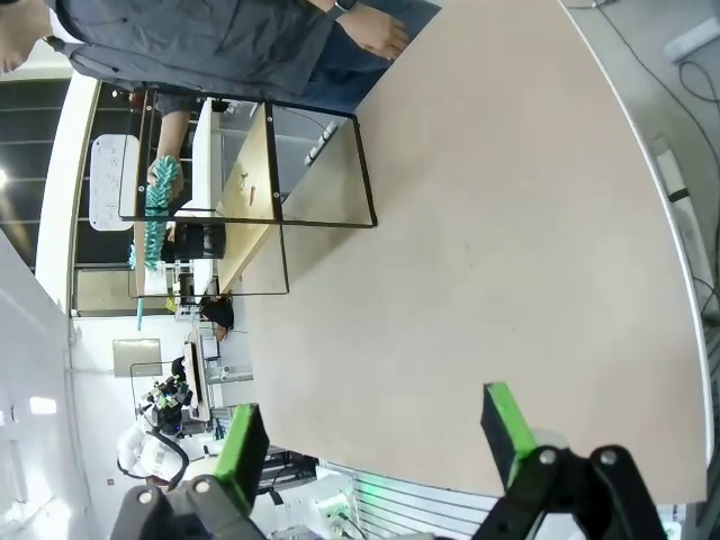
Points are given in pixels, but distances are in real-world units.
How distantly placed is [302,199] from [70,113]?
4666mm

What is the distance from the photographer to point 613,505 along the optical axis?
0.231ft

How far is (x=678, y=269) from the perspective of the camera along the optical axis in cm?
23.9

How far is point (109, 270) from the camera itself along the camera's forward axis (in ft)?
13.157

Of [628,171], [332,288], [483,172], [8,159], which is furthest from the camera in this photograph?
[8,159]

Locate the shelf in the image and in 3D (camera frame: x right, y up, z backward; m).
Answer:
(253, 197), at (-0.139, 0.119, -0.552)

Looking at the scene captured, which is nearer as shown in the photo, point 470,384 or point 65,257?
point 470,384

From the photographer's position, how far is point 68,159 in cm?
370.7

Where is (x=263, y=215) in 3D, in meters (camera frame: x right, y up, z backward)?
(-0.117, 0.088, -0.520)

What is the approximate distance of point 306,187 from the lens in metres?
0.830

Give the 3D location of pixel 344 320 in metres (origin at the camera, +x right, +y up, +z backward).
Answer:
(-0.015, -0.064, -0.705)

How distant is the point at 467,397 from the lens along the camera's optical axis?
45.5 centimetres

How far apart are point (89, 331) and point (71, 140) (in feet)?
7.206

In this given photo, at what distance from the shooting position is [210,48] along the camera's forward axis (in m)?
0.559

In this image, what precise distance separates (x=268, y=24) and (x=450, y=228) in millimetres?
431

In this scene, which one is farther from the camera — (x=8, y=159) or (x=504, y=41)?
(x=8, y=159)

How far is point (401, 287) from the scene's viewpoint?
55.7cm

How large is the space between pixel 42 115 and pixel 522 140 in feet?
17.500
